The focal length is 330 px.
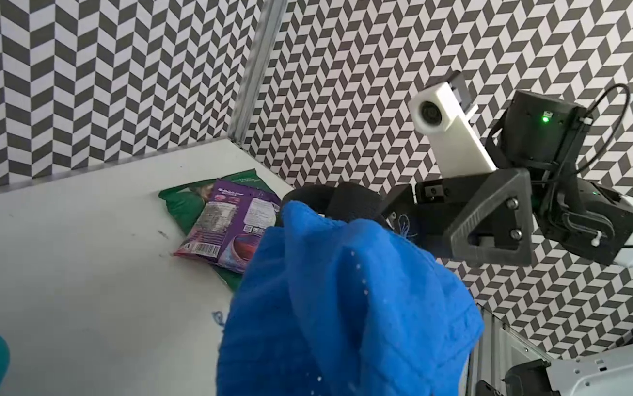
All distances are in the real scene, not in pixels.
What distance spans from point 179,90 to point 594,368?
2.539 ft

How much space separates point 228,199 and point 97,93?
0.784 feet

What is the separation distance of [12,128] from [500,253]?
1.951ft

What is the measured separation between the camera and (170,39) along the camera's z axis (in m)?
0.575

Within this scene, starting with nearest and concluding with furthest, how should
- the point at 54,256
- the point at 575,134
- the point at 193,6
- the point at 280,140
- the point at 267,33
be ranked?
the point at 575,134
the point at 54,256
the point at 193,6
the point at 267,33
the point at 280,140

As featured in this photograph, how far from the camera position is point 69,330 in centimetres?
39.5

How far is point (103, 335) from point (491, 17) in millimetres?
719

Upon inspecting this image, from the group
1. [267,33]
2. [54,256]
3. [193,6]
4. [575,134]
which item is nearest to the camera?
[575,134]

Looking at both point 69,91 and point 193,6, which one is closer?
point 69,91

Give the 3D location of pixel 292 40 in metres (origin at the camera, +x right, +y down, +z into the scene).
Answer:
(-0.046, -0.324, 0.719)

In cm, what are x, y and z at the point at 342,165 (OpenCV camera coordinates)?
(6.9, -7.0, 76.2)

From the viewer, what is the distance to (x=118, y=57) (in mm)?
525

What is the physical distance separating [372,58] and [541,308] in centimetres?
61.8

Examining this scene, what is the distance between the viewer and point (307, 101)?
751 millimetres

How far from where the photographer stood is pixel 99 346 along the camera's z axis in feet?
1.290

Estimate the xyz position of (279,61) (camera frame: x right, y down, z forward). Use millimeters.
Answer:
(-78, -289, 751)

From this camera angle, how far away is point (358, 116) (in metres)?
0.707

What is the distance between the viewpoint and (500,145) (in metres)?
0.284

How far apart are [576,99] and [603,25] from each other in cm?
11.1

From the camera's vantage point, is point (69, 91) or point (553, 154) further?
point (69, 91)

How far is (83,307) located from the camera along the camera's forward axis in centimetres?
41.9

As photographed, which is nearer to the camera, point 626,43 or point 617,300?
point 626,43

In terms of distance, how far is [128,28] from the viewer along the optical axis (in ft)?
1.683
